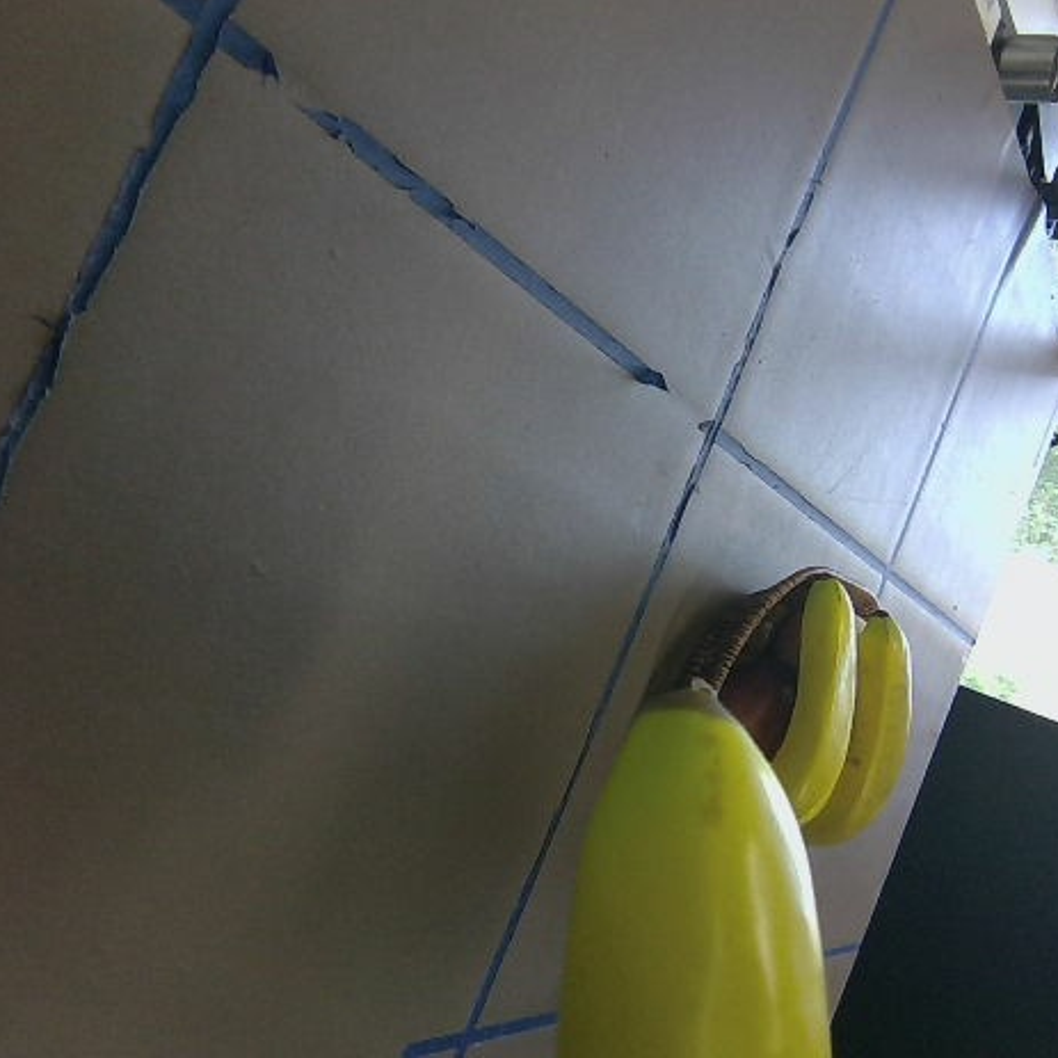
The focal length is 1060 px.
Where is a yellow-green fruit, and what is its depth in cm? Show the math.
Position in the image: (883, 668)
Opposite edges: (839, 841), (902, 631)
Apparent size = √((902 − 839)² + (841 − 631)²) = 219 px
True size ≈ 15.4 cm
Depth = focal length × true size / apparent size = 1060 × 15.4 / 219 = 74.5 cm
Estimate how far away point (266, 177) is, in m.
0.370
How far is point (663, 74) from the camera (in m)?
0.530
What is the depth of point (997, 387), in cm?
111.3
